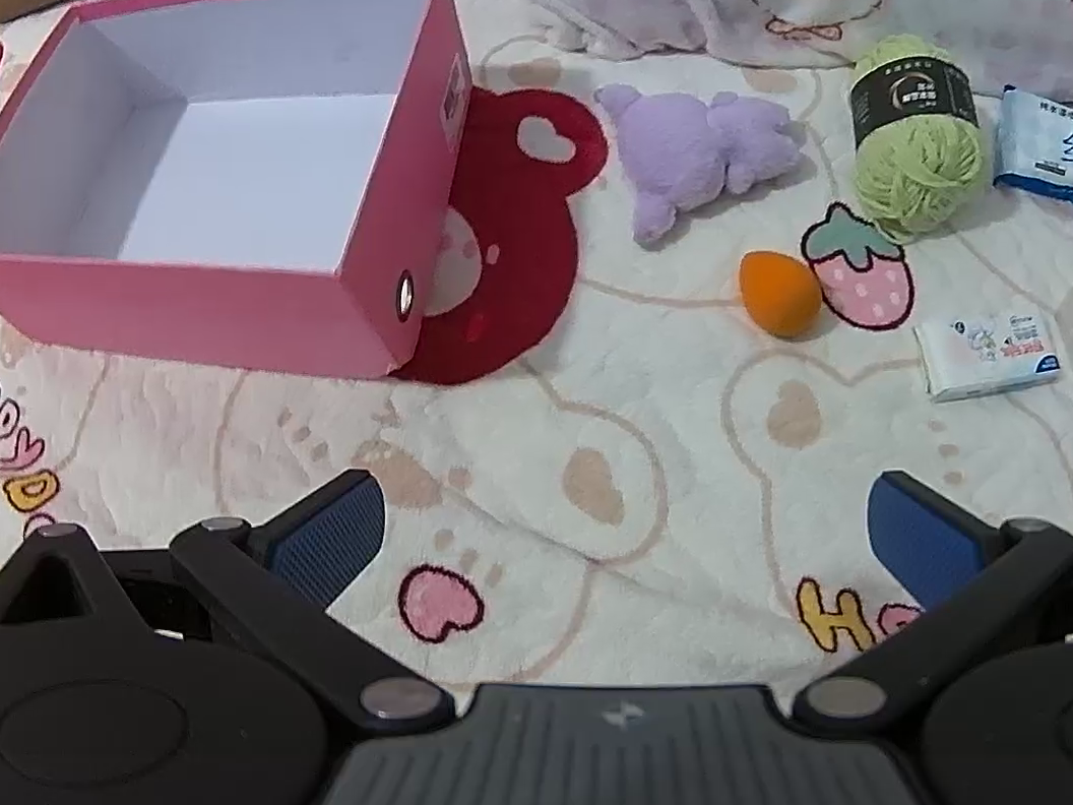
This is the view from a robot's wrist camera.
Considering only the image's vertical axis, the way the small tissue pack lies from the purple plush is down.
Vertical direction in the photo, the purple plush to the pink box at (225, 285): down.
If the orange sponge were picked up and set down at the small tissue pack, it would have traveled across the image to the right.
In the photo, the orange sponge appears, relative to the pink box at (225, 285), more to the right.
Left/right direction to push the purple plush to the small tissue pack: right.
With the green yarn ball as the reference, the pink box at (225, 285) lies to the left in the picture.
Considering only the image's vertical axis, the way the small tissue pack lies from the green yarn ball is down.
